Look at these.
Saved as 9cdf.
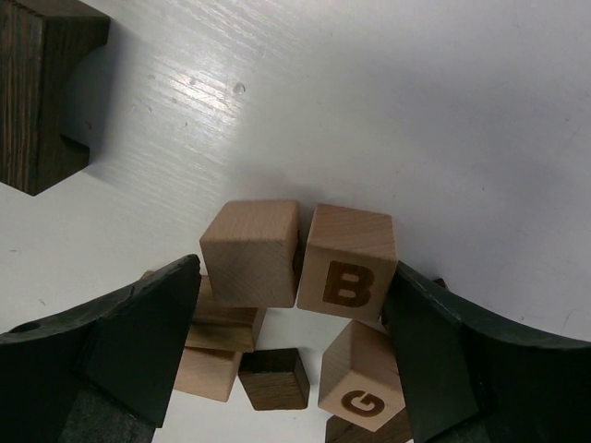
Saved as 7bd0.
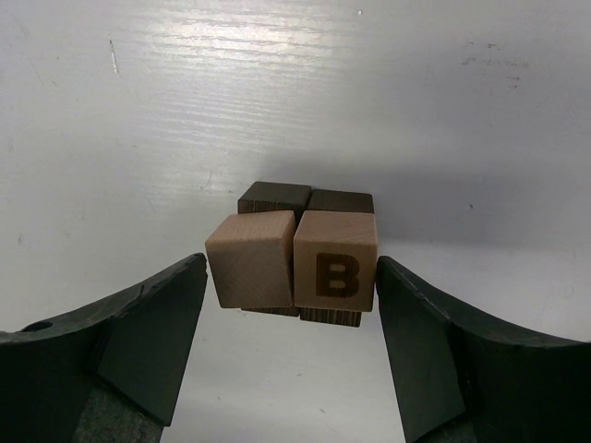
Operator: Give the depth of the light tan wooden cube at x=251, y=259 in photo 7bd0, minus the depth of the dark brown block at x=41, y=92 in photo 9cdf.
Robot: 3.2 cm
